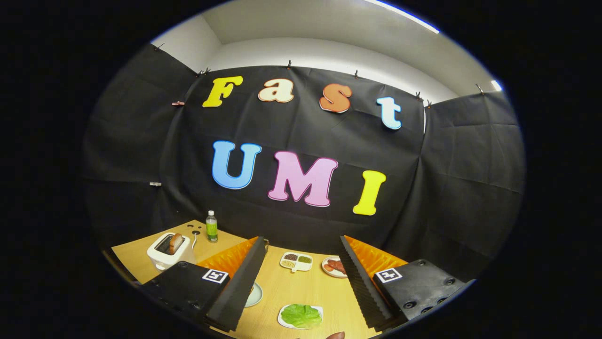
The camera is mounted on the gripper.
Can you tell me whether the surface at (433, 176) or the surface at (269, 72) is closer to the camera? The surface at (433, 176).
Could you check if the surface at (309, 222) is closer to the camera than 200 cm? Yes.
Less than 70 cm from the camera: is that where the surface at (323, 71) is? No.
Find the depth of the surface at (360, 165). 86.2 cm.
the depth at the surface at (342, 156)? 86.2 cm.
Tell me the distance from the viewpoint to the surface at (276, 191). 85.7 cm.
